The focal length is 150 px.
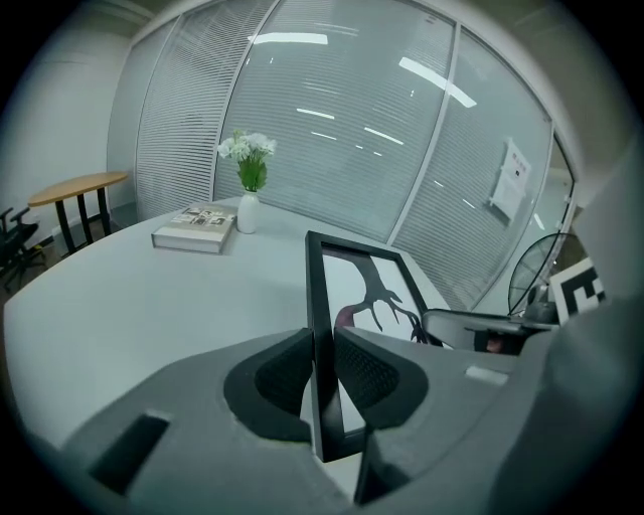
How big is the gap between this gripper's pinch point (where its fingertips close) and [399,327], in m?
0.080

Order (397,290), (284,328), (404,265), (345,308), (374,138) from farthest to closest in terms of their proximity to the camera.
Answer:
(374,138), (284,328), (404,265), (397,290), (345,308)

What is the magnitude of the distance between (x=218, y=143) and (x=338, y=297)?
3.380ft

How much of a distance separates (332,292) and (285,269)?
0.225 m

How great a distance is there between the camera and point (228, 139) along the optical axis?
28.6 centimetres

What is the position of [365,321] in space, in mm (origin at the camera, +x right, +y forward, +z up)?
(41, 132, -61)

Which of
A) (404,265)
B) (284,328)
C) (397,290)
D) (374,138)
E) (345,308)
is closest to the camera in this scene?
(345,308)

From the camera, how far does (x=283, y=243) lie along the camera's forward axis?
1.458ft

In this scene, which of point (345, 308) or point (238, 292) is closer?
point (345, 308)

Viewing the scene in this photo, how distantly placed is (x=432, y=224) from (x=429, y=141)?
1.460ft

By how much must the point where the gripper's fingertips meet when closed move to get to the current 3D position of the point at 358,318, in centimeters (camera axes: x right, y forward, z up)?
(2.6, 2.2, -0.5)

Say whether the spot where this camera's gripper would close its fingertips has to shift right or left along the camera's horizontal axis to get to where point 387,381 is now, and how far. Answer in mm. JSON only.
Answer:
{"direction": "right", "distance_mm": 22}

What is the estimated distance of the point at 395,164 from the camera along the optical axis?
24.89 inches

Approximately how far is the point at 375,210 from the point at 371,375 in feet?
2.552

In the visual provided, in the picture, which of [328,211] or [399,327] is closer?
[399,327]

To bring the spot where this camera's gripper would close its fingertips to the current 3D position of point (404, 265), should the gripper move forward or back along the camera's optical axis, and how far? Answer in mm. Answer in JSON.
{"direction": "forward", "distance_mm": 84}

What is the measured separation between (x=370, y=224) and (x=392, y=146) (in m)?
0.410

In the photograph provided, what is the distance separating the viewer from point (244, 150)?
0.916 ft

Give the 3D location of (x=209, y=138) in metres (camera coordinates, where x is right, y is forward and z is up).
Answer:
(-0.649, 0.627, 0.679)

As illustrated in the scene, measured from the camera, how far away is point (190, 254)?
0.272 metres

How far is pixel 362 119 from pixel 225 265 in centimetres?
81.1

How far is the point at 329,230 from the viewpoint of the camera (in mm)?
671

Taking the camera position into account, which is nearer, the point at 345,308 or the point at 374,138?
the point at 345,308

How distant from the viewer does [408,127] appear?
54.3 cm

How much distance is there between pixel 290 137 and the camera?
0.623 m

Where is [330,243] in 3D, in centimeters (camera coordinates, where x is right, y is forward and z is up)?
(0.9, 16.7, 1.3)

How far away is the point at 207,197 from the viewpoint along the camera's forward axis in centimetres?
78.8
